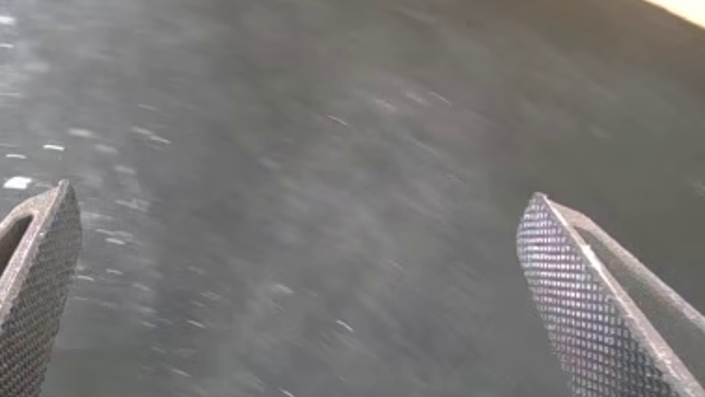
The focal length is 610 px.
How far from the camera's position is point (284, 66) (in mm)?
266

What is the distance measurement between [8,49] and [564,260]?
26.2 cm

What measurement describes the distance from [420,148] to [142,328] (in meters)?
0.147

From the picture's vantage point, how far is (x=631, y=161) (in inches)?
10.41

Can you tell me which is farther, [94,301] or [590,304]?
[94,301]

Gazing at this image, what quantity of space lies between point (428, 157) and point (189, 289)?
11.9cm

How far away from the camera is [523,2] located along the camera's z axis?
266 millimetres

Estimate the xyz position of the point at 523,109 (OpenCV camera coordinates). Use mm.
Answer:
(68, -36, 265)

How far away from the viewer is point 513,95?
26.5cm

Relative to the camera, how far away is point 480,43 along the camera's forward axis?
265 mm

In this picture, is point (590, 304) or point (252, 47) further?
point (252, 47)

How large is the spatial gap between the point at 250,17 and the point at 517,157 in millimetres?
128

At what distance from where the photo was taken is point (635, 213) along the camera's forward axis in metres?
0.264

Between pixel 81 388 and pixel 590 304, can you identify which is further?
pixel 81 388

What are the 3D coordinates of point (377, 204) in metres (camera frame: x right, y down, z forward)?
(0.010, 0.003, 0.264)

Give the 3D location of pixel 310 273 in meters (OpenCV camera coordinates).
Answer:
(-0.019, 0.033, 0.264)

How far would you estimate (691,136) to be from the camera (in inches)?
10.42

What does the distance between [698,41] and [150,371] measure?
0.266m

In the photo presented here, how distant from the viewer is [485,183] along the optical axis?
26.4 centimetres

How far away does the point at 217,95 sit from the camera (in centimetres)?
26.6
